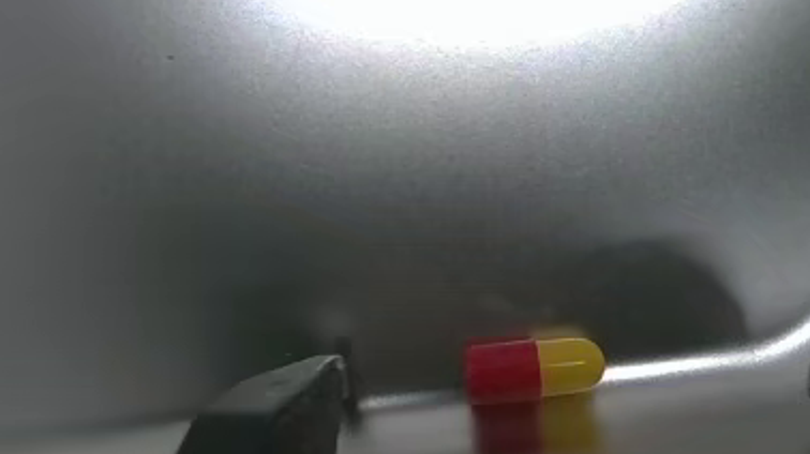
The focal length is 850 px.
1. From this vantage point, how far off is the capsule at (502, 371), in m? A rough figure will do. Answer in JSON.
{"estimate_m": 0.11}
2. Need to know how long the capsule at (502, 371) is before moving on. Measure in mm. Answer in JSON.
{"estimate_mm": 18}
